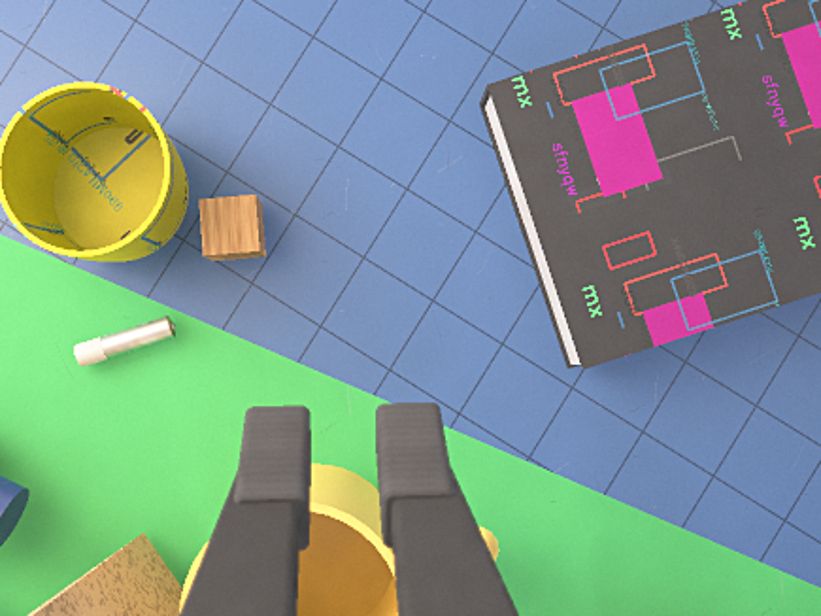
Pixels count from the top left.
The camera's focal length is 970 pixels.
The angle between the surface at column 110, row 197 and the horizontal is 0°.
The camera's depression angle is 86°.
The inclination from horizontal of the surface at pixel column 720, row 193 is 0°.
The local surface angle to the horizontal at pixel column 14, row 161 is 89°.
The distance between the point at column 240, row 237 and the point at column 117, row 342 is 74 mm.
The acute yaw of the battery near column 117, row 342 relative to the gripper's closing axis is 17°.
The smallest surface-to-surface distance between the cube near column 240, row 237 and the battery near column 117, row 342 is 32 mm.
